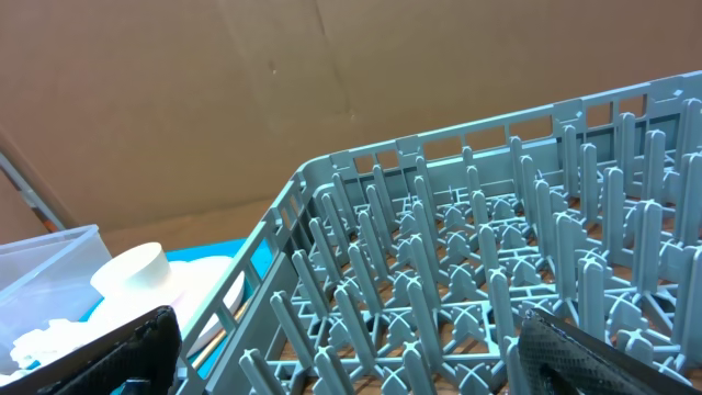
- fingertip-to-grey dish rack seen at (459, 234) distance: 29.5 centimeters
